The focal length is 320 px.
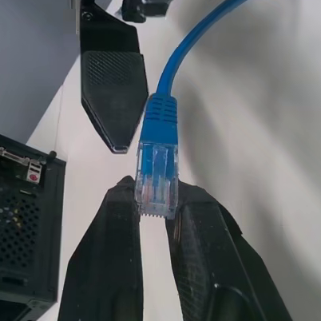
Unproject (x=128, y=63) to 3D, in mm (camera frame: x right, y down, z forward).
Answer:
(-13, -39, 128)

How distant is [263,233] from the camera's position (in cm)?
13.6

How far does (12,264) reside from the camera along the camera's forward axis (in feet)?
0.85

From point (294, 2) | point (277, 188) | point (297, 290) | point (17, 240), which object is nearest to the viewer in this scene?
point (297, 290)

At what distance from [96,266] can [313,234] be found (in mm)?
90

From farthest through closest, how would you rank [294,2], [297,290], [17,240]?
[17,240] > [294,2] > [297,290]

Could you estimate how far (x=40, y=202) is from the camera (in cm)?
32.5

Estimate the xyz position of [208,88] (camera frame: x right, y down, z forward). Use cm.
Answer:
(3.0, -4.5, 20.5)

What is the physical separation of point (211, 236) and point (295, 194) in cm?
7.6

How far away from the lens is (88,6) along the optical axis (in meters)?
0.14

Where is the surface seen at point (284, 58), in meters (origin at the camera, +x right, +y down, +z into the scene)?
(0.063, -0.052, 0.167)

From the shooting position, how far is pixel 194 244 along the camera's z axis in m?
0.07

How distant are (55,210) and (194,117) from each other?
0.20 metres

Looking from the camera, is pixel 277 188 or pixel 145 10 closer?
pixel 145 10

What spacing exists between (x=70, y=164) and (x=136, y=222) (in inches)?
12.67

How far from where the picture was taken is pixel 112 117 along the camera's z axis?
113 mm

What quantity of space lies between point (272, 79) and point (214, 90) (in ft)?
0.13

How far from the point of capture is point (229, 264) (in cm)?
6.4

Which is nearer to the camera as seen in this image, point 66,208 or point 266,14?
point 266,14

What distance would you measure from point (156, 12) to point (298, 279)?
10.2 cm

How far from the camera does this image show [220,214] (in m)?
0.08

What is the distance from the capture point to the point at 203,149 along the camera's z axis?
186mm
